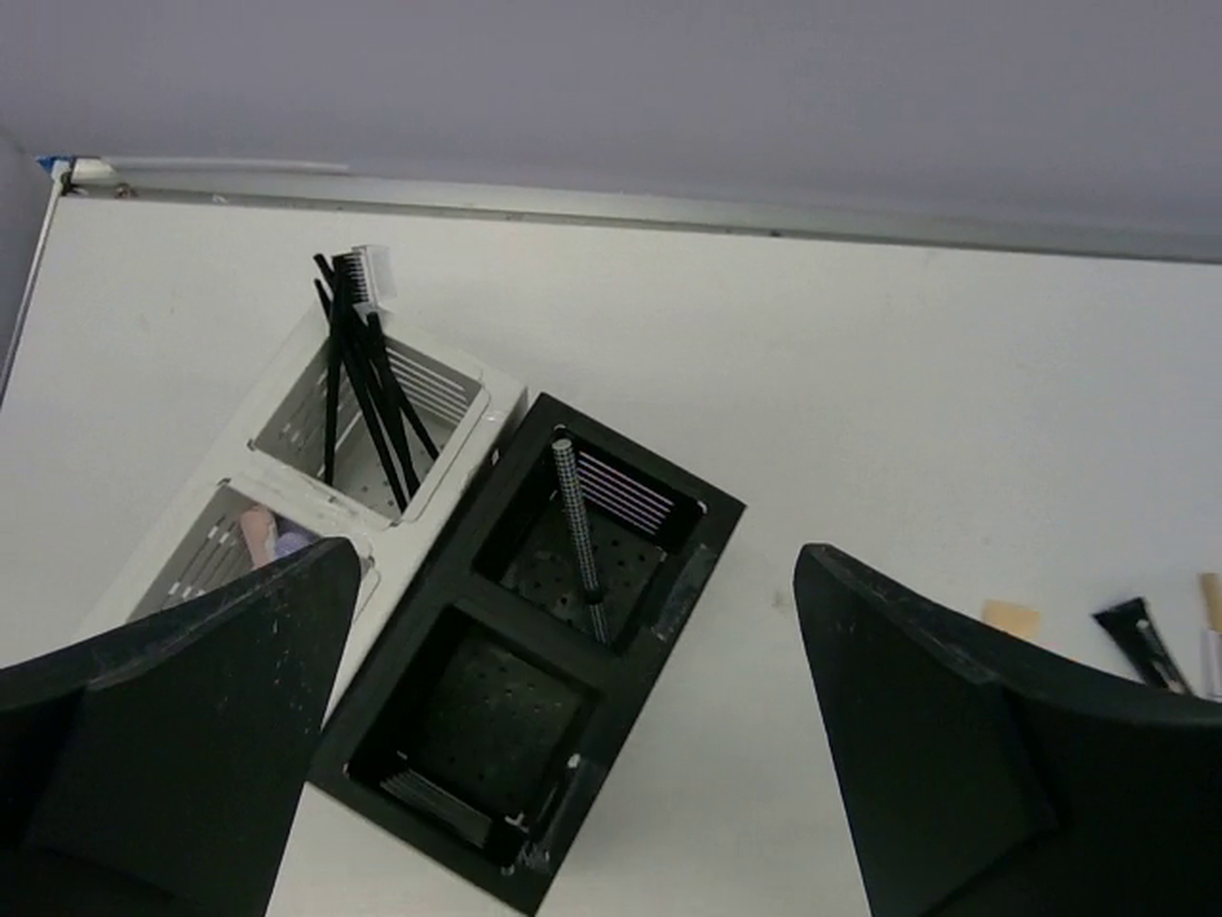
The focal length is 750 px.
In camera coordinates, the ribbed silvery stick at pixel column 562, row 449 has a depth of 34.0 cm.
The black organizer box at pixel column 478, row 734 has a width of 10.6 cm.
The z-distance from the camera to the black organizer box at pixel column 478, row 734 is 39.4 cm.
